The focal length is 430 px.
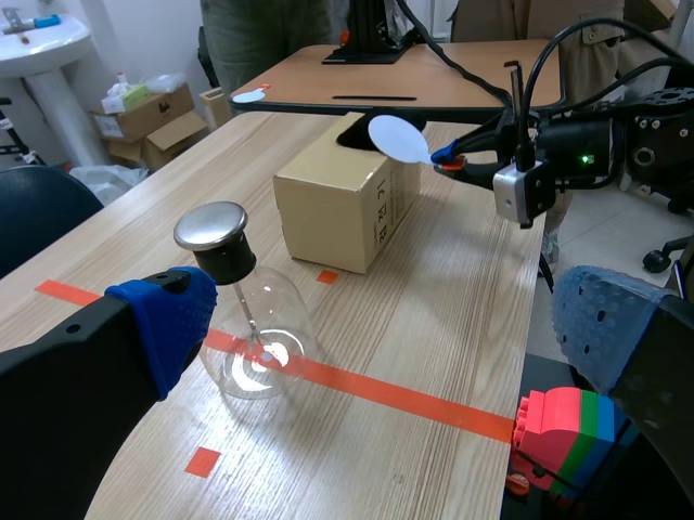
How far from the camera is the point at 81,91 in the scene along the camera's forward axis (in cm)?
214.8

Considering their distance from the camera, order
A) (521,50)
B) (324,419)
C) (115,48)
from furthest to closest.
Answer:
(115,48) > (521,50) > (324,419)

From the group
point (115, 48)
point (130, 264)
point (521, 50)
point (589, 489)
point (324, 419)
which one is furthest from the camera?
point (115, 48)

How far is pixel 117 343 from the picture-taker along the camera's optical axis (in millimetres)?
80

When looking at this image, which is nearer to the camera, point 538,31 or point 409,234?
point 409,234

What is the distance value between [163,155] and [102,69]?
529 mm

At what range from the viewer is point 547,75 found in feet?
2.736

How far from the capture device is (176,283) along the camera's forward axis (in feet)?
0.317

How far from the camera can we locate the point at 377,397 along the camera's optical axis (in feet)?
1.130

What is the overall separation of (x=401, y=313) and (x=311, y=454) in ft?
0.512

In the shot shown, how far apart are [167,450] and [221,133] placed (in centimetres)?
60.6

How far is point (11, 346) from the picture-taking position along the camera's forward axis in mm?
420

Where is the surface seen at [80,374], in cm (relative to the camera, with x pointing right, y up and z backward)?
(-4.6, -1.8, -7.1)

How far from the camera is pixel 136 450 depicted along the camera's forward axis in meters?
0.325

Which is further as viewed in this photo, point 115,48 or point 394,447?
point 115,48

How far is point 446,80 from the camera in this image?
856mm

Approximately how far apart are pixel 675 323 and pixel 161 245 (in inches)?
21.29

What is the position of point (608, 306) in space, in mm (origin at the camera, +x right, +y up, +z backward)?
(53, -8, -86)

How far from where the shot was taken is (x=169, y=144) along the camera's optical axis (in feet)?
6.934

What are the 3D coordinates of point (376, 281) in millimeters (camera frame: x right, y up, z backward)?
(27, -13, -448)

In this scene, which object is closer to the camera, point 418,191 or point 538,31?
point 418,191

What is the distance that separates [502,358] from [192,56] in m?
2.583

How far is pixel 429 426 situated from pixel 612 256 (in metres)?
1.512
